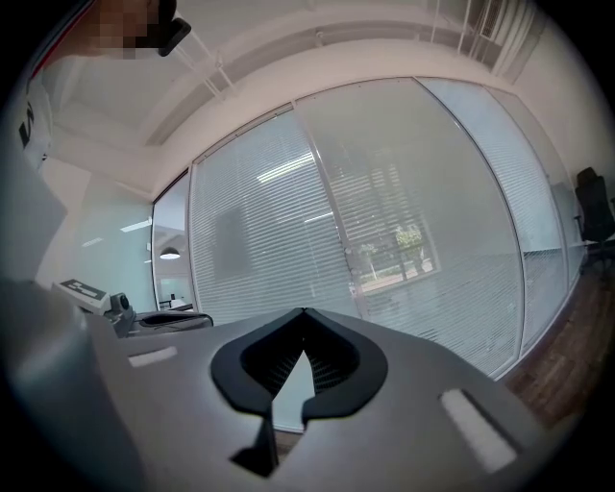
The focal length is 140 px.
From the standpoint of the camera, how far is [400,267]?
502 millimetres

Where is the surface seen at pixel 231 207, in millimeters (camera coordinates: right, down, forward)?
(-436, -204, 750)

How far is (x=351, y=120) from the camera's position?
1.995ft

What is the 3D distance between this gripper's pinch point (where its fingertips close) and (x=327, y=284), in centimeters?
49.0

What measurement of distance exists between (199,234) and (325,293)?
2.740ft

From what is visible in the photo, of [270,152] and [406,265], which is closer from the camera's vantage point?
[406,265]

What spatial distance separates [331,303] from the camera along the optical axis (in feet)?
1.843

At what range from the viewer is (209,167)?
2.816 ft

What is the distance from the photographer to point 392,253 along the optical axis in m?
0.515

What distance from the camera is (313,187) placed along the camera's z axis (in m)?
0.633

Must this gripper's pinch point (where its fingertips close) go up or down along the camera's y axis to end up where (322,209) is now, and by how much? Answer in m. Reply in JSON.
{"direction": "up", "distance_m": 0.196}

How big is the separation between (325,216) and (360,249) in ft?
0.655

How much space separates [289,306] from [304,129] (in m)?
0.908

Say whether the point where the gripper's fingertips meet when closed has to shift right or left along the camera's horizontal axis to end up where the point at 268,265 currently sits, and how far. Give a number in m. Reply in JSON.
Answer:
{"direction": "left", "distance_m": 0.177}

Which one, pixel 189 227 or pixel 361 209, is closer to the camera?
pixel 361 209

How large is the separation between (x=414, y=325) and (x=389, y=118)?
980 millimetres

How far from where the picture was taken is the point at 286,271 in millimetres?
625

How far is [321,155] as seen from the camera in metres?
0.632

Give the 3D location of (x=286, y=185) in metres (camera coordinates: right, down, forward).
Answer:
(-0.104, -0.277, 0.670)

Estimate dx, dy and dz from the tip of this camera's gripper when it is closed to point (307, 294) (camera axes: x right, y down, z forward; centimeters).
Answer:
(0.5, 16.3, 48.3)

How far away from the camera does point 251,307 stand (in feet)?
2.130

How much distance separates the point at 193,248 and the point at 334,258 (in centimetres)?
87.9

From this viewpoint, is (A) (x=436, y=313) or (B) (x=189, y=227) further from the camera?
(B) (x=189, y=227)

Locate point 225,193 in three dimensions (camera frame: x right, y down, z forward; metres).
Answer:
(-0.497, -0.297, 0.775)

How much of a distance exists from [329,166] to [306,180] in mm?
123
